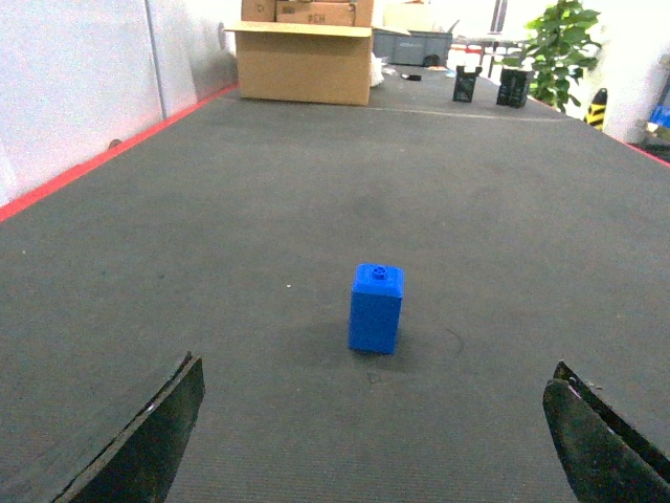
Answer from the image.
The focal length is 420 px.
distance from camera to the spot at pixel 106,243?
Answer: 55.7 centimetres
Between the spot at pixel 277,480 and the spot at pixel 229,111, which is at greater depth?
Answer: The spot at pixel 229,111
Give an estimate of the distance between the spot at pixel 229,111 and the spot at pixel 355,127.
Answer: 40.7 centimetres
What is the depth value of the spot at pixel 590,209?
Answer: 75.1 centimetres
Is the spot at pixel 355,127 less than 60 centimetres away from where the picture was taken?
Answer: No
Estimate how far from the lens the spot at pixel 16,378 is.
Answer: 35.4 centimetres
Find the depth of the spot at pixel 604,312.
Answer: 47.1 centimetres
